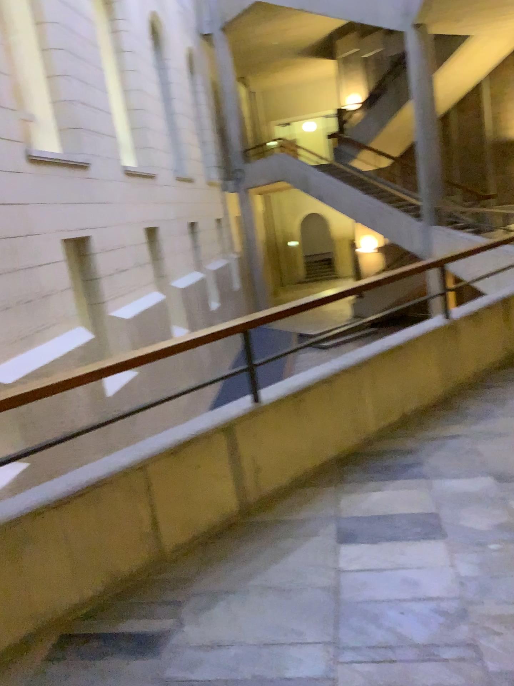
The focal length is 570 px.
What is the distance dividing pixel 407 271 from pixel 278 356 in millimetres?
1106

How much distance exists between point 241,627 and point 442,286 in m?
2.86

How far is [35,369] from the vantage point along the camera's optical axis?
225 centimetres

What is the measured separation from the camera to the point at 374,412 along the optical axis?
139 inches

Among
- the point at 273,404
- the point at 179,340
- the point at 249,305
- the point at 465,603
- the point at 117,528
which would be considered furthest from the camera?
the point at 249,305

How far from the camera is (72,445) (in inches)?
93.2

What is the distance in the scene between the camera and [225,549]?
8.25ft

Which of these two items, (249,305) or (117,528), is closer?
(117,528)

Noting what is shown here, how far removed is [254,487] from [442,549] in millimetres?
979

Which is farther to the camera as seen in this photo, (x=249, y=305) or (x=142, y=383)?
(x=249, y=305)

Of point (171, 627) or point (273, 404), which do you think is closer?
point (171, 627)

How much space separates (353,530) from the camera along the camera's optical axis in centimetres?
251

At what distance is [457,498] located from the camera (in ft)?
8.62

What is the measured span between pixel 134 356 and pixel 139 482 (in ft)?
1.79

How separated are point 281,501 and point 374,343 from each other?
4.27 ft

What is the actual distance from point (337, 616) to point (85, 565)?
1.02 meters

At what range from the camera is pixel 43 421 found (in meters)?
2.28

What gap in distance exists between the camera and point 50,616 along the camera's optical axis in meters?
2.20

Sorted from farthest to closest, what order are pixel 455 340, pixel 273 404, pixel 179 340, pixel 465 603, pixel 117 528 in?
pixel 455 340, pixel 273 404, pixel 179 340, pixel 117 528, pixel 465 603

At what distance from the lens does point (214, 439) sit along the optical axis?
2.73 metres

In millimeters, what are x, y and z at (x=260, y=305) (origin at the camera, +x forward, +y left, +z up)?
(3201, -22, 169)

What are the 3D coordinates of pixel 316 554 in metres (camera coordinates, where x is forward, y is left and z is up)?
(2.38, -0.25, -0.92)

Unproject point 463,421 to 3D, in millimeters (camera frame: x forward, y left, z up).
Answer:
(3480, -1268, -521)
